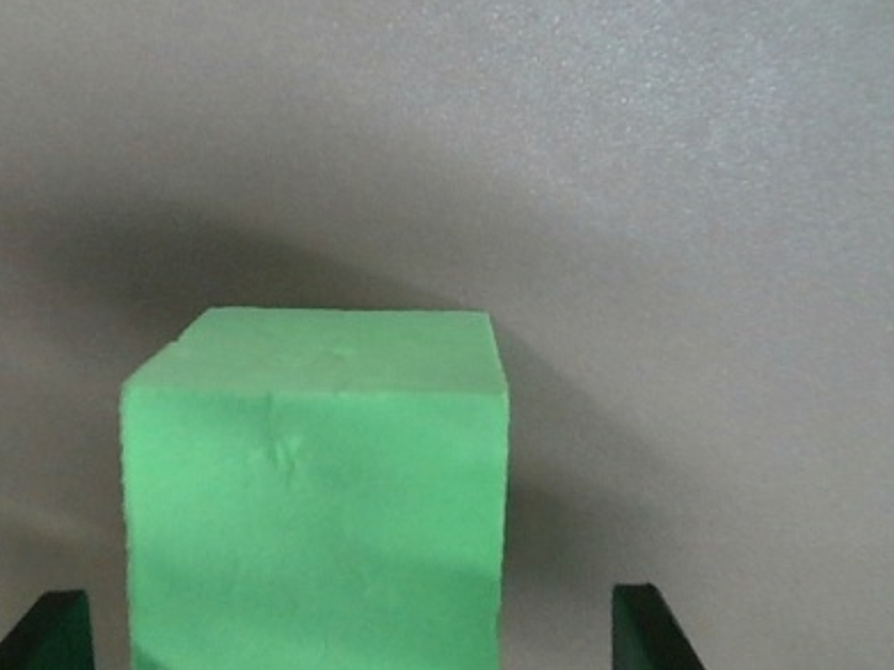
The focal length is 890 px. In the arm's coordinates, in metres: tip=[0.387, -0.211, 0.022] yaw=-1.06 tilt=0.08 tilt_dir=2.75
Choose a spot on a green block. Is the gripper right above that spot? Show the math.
Green block: pixel (314, 529)
Spot straight below the gripper: (354, 597)
Error right in the picture ≈ -0.001 m
Error up in the picture ≈ 0.029 m
Picture right, in the arm's axes = (cos(yaw), sin(yaw)) = (cos(-1.06), sin(-1.06)) = (0.489, -0.872)
Picture up, in the arm's axes = (-sin(yaw), cos(yaw)) = (0.872, 0.489)
Move = error right * picture right + error up * picture up = -0.001 * (0.489, -0.872) + 0.029 * (0.872, 0.489) = (0.025, 0.015) m
Goal = tip + move = (0.387, -0.211) + (0.025, 0.015) = (0.412, -0.196) m
Length of the move = sqrt(0.025^2 + 0.015^2) = 0.029 m
Lined up (within 0.02 m)? 0.029 >= 0.02, so no
